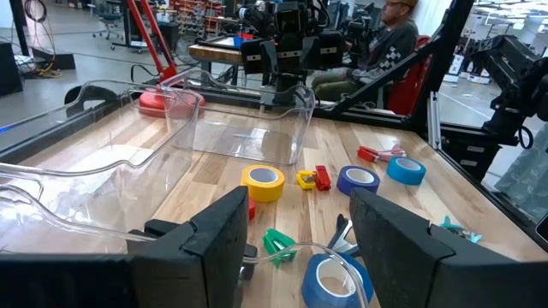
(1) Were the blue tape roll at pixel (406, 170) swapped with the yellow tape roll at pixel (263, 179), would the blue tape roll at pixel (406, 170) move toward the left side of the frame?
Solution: yes
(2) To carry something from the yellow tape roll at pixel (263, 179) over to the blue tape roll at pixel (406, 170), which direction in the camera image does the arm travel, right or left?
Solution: right
